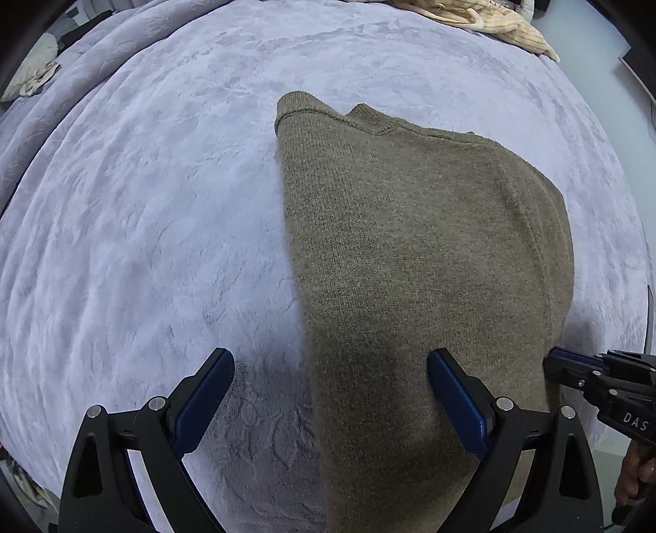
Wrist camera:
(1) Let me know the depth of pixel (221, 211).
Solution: About 14.4cm
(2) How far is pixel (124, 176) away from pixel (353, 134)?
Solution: About 18.8cm
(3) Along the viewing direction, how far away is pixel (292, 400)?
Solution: About 12.4cm
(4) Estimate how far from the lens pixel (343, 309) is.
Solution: About 9.9cm
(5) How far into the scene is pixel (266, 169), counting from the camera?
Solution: About 15.1cm
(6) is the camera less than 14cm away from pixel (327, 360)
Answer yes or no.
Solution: Yes
